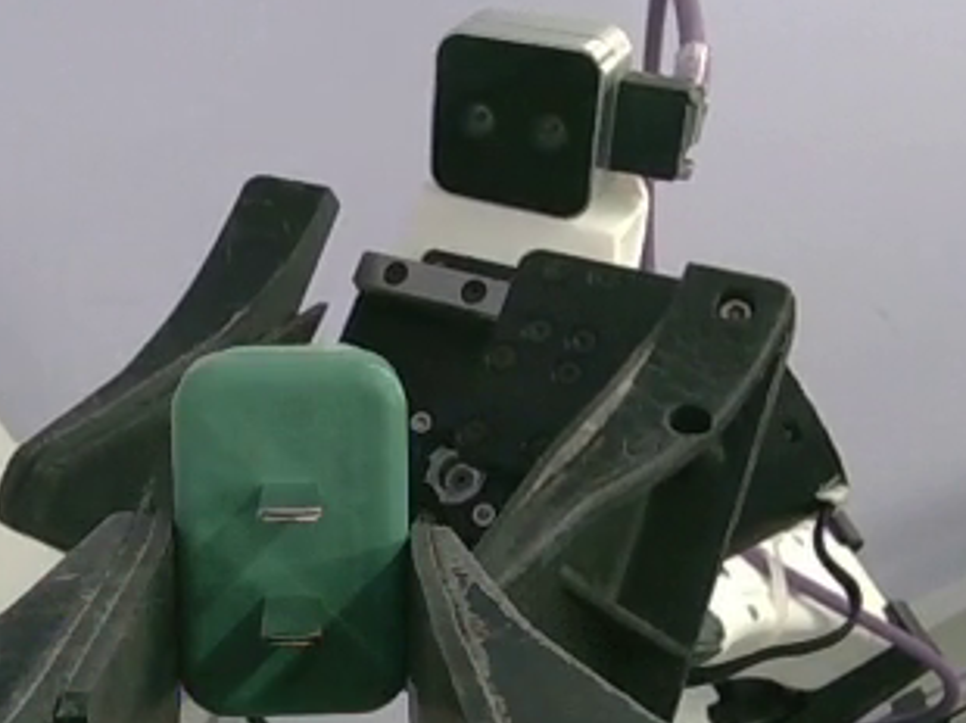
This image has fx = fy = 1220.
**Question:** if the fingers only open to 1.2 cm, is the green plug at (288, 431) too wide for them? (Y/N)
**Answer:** Y

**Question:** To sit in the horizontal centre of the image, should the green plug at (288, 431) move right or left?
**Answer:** right

